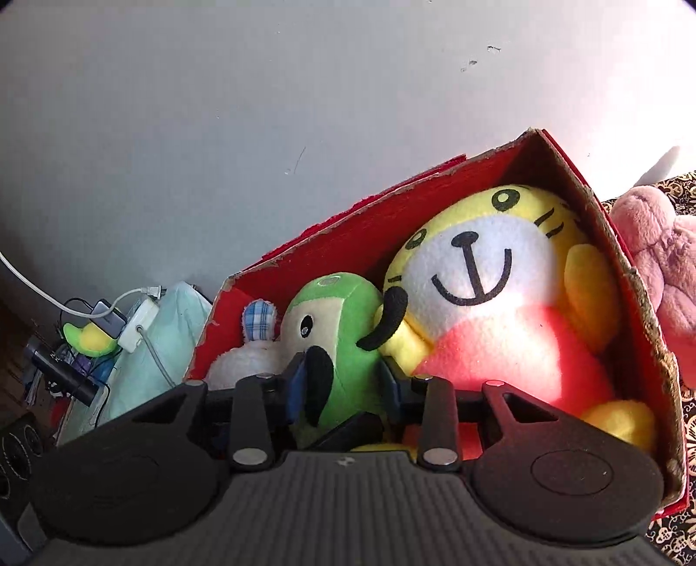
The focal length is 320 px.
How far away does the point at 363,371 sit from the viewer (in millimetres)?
156

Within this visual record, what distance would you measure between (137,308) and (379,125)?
0.49m

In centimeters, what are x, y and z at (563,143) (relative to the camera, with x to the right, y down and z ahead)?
(19.8, -13.6, 23.5)

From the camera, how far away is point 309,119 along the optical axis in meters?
0.28

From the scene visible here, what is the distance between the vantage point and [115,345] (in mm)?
531

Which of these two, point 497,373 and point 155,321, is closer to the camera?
point 497,373

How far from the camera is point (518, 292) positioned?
0.413ft

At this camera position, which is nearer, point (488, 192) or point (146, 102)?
point (488, 192)

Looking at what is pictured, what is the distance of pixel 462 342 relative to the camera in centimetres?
13.0

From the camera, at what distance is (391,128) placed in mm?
275

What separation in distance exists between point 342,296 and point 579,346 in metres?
0.12

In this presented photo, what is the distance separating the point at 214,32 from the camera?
213 mm

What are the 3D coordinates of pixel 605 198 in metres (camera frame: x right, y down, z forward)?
(0.268, -0.096, 0.257)

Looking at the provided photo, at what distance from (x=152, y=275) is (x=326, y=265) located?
448 millimetres

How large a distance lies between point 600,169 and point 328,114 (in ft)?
0.91

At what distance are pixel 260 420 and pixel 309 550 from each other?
0.04 meters

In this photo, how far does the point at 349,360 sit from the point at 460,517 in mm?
118

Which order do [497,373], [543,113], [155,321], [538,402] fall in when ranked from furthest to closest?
[155,321] > [543,113] > [497,373] > [538,402]

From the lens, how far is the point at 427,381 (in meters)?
0.10

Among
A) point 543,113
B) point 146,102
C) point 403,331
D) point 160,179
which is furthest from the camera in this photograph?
point 160,179

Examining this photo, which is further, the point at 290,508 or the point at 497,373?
the point at 497,373

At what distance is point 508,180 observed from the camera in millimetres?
189

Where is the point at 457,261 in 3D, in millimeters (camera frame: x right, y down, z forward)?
(49, -13, 146)
